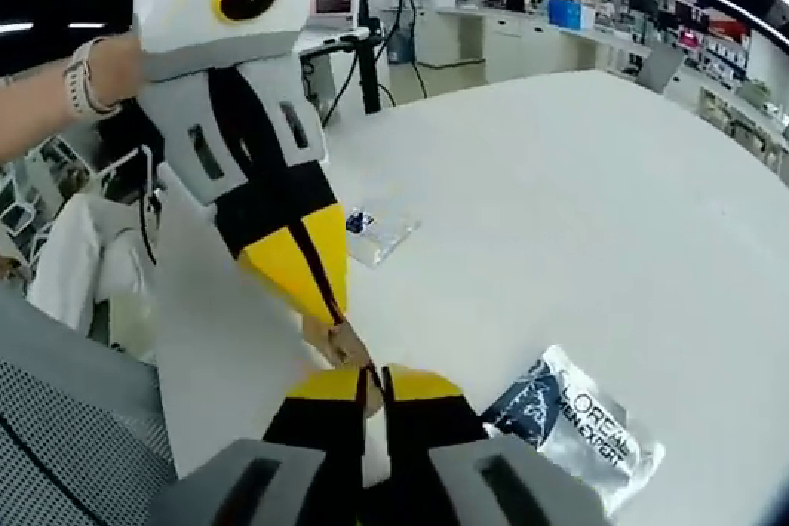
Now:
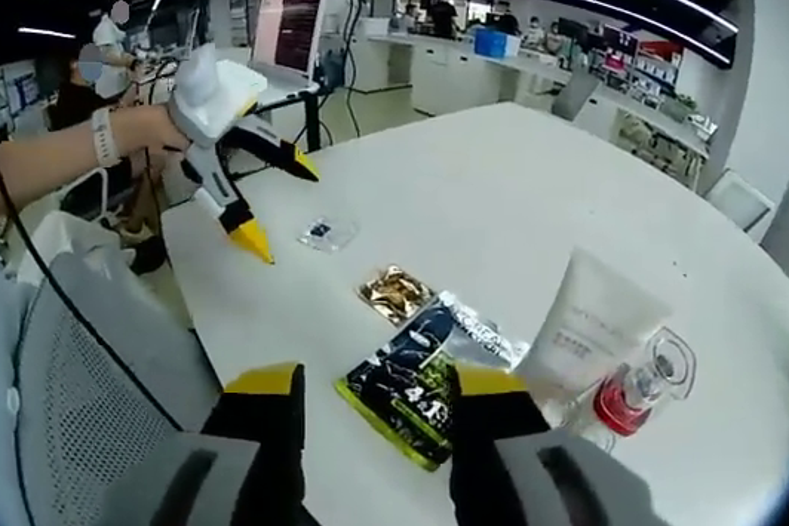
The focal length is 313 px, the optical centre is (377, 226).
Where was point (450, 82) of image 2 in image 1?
[525, 56]
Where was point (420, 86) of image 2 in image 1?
[494, 61]
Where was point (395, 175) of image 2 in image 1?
[473, 145]
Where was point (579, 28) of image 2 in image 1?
[649, 4]
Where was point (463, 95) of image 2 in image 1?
[540, 70]
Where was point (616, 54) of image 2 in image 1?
[688, 31]
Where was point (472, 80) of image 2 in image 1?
[548, 54]
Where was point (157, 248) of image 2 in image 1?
hidden
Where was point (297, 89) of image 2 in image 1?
[339, 34]
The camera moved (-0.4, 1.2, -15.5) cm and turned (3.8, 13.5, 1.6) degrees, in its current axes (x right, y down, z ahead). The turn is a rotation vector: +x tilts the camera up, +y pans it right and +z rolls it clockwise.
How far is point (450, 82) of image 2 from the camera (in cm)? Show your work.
Same point in image 1: (525, 56)
Lens distortion: too large to triangulate
Depth ≈ 268.9 cm
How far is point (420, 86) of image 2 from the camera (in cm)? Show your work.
Same point in image 1: (494, 61)
Lens distortion: too large to triangulate
Depth ≈ 299.9 cm
